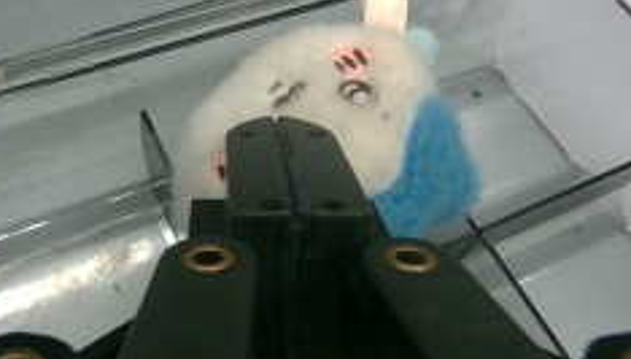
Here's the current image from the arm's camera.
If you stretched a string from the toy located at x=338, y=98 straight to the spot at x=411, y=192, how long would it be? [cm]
2.3 cm
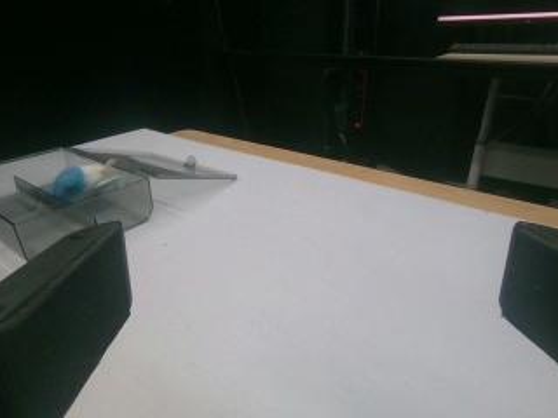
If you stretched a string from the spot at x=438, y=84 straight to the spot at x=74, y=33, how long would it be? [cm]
173.1 cm
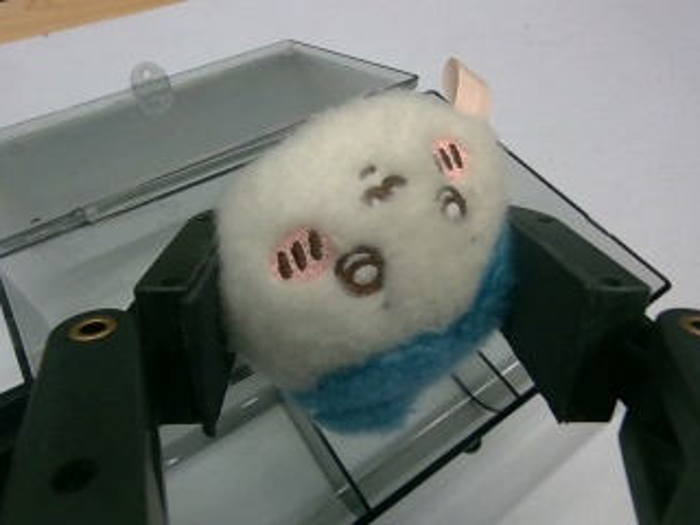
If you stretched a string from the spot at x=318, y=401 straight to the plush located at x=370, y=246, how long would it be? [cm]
3.0 cm
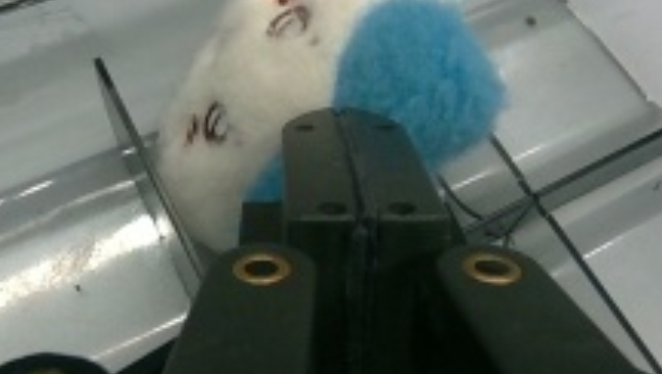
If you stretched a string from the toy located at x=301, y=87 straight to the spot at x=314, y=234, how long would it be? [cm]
3.6 cm
